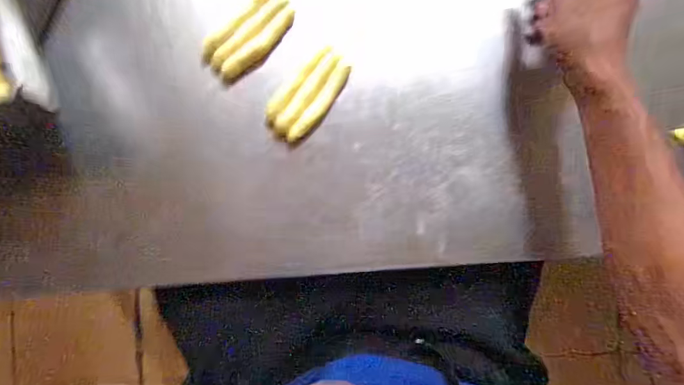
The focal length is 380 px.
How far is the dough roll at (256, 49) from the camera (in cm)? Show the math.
Edges: (221, 78), (294, 14)
True size ≈ 10.2 cm
Size in the image = √((294 - 221)² + (78 - 14)²) = 97 px
Depth = focal length × true size / size in the image = 380 × 10.2 / 97 = 40.0 cm
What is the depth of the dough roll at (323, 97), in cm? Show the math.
Edges: (350, 65), (291, 142)
True size ≈ 10.3 cm
Size in the image = √((350 - 291)² + (142 - 65)²) = 97 px
Depth = focal length × true size / size in the image = 380 × 10.3 / 97 = 40.4 cm
